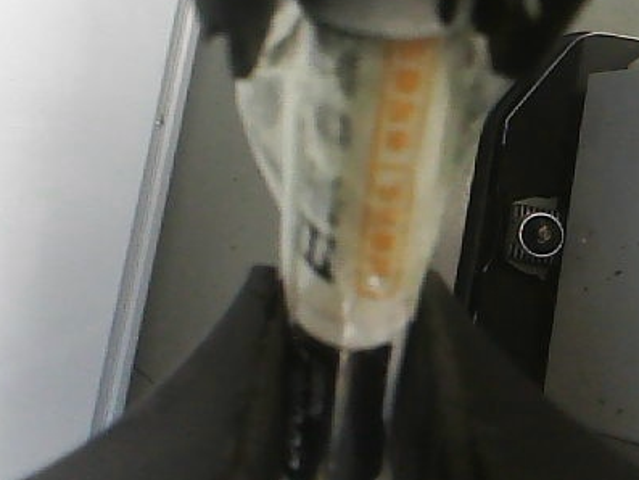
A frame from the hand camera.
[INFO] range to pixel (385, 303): 0.09 meters
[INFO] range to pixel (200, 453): 0.07 meters
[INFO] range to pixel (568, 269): 0.84 meters
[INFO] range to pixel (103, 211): 0.38 meters
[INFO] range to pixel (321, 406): 0.11 meters
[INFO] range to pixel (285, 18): 0.07 meters
